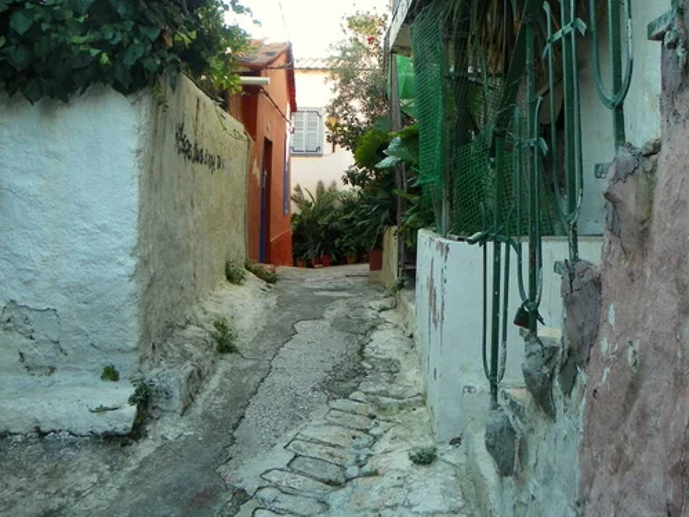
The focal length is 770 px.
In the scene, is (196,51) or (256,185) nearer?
(196,51)

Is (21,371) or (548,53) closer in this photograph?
(548,53)

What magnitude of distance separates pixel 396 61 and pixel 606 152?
16.4 ft

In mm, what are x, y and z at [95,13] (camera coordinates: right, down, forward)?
(-1388, -1371, 4333)

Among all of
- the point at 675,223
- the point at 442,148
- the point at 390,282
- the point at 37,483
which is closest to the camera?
the point at 675,223

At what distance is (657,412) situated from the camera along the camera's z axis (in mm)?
1286

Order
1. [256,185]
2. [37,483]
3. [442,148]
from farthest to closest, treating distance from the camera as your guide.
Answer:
[256,185] > [442,148] > [37,483]

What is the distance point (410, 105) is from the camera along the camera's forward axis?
8.08m

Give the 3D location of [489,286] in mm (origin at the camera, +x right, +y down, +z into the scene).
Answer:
(758, 148, 3999)

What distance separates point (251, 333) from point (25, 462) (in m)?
2.62

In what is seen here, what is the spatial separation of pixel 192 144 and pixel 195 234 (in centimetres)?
71

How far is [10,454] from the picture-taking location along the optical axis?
4089 mm

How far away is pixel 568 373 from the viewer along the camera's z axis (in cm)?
185

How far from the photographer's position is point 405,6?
22.6 feet

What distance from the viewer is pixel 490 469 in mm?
3038

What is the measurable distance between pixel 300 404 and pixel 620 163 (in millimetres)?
3792

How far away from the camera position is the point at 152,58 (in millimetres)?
4376

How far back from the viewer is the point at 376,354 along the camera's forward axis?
619 cm

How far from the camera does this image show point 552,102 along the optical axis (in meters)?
2.14

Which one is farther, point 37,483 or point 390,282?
point 390,282

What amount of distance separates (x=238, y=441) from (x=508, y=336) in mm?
1674

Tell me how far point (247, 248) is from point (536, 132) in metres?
7.72

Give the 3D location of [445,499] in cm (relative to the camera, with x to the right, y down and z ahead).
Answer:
(46, 109, 347)
